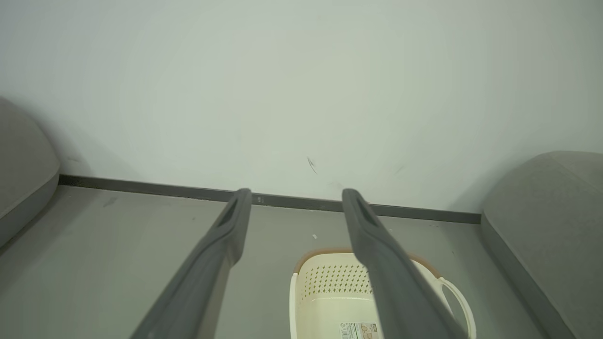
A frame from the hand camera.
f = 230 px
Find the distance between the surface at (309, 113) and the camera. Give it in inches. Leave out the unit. 22.3
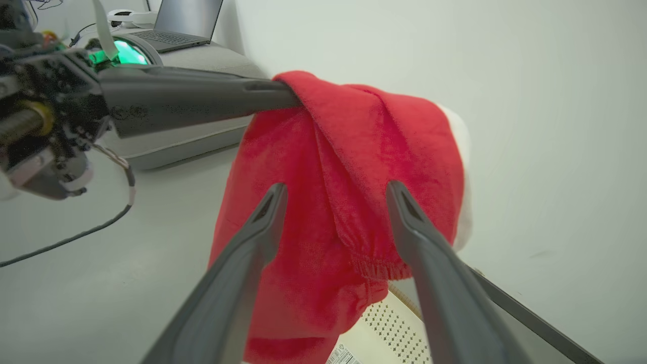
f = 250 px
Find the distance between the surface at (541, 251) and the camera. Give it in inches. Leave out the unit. 17.1
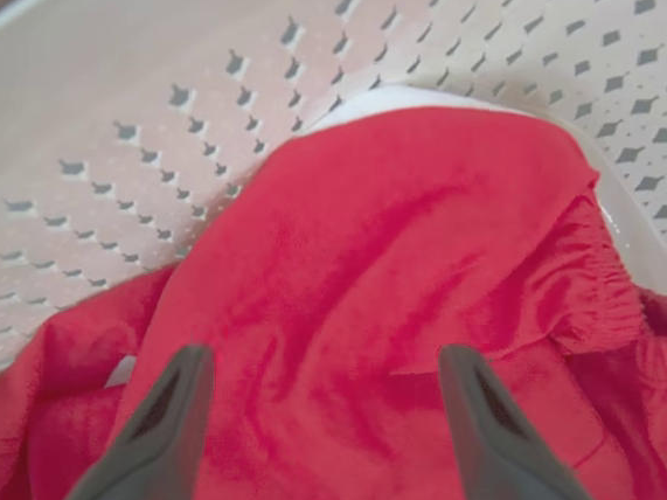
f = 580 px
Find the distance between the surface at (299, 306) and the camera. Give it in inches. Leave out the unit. 6.7
